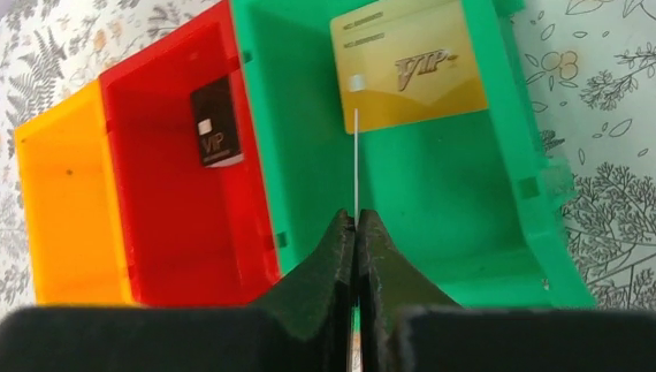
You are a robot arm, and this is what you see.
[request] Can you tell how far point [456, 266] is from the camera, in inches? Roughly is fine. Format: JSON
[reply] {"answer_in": 10}
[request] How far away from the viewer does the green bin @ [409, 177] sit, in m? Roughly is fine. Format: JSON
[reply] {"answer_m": 0.27}
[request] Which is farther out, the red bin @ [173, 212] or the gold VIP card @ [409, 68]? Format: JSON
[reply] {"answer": "red bin"}
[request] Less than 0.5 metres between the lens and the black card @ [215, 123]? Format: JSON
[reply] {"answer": true}
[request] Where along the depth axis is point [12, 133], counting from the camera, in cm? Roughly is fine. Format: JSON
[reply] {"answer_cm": 56}
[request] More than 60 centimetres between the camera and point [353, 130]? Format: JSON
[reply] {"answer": false}
